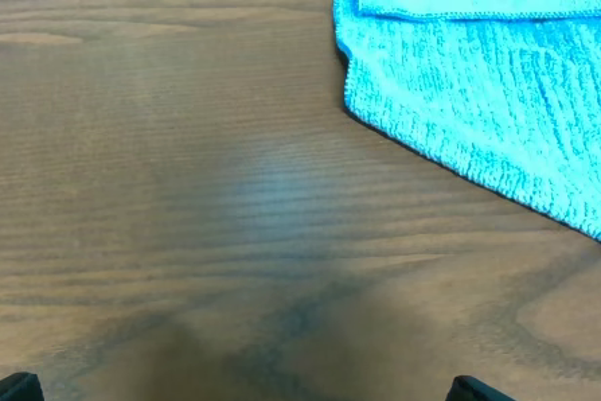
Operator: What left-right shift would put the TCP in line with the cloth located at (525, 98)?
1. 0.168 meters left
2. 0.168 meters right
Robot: 2
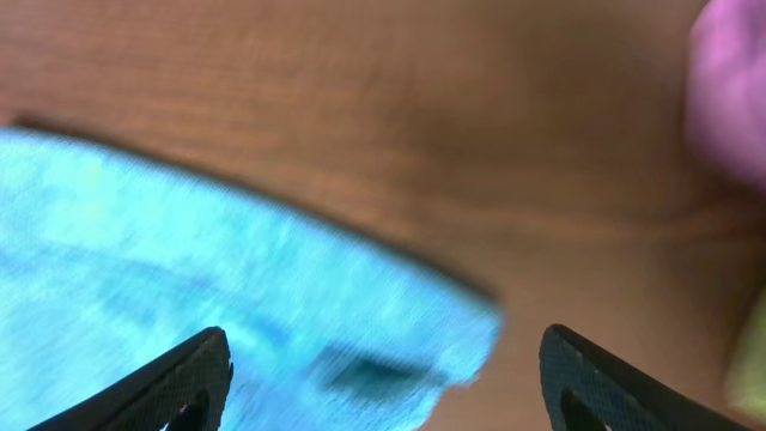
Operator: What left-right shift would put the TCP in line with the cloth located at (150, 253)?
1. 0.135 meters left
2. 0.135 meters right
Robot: 1
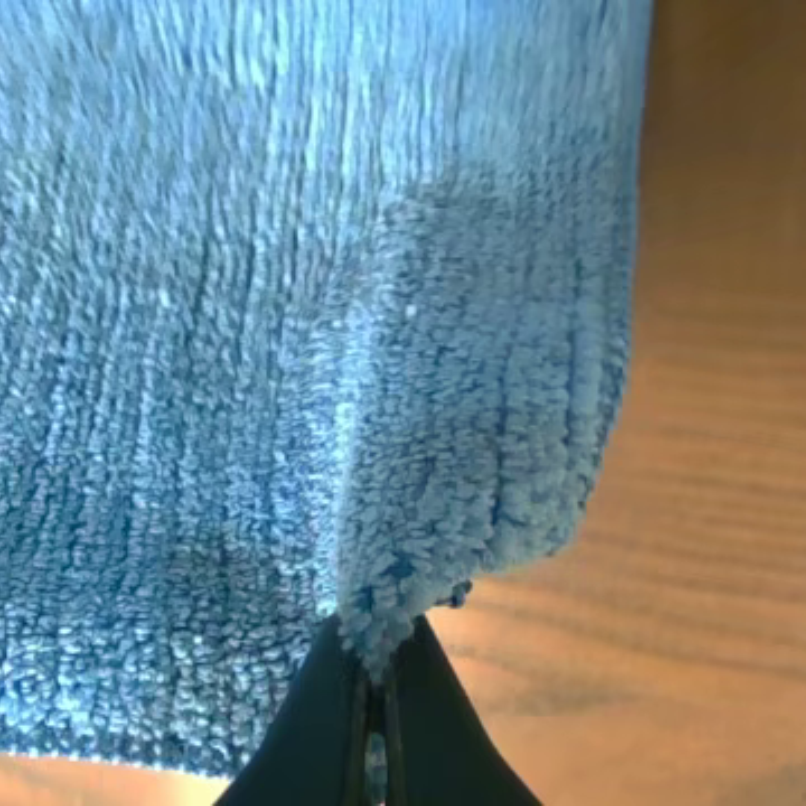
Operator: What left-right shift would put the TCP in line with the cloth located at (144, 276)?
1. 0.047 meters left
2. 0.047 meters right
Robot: 1
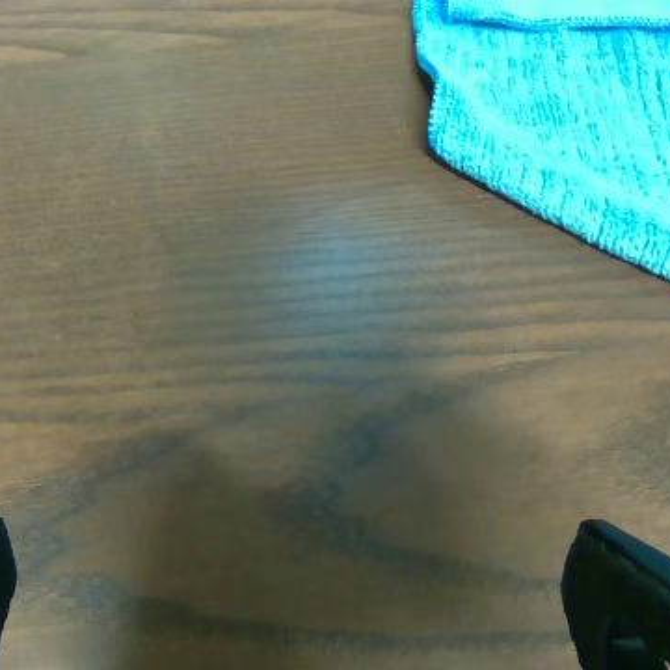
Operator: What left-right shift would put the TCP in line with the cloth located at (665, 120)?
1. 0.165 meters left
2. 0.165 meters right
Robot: 2
